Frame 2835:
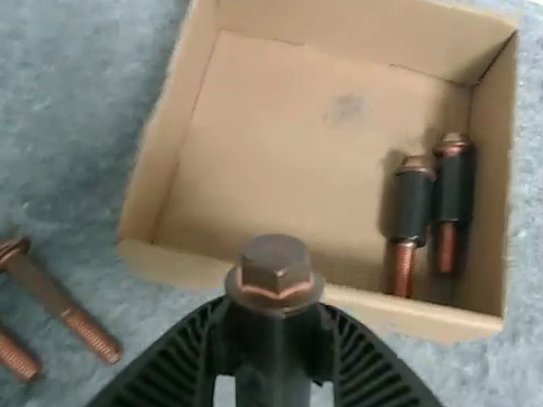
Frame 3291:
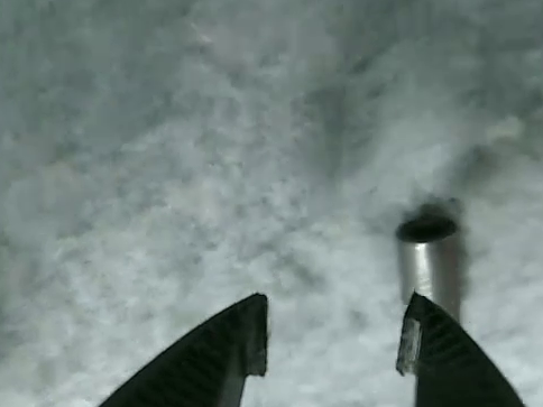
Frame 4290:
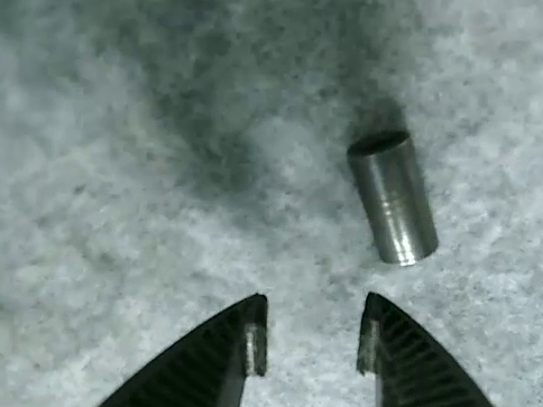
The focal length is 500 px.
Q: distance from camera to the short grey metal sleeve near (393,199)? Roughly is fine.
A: Around 133 millimeters.
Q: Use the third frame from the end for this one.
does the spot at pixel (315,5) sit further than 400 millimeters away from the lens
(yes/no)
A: No.
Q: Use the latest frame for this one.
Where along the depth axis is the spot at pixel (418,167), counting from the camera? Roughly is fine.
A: Around 136 millimeters.
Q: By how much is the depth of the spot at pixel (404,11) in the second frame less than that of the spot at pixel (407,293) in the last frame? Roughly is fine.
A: 26 millimeters.
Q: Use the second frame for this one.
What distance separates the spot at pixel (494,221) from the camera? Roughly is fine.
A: Around 149 millimeters.
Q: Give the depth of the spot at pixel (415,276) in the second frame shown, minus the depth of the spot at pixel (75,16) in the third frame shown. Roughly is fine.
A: 22 millimeters.
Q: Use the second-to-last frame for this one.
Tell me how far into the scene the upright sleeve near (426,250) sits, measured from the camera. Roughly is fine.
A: Around 140 millimeters.
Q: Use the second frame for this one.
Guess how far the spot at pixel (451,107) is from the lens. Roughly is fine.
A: Around 137 millimeters.
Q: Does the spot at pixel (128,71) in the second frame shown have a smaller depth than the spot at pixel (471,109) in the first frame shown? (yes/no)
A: Yes.
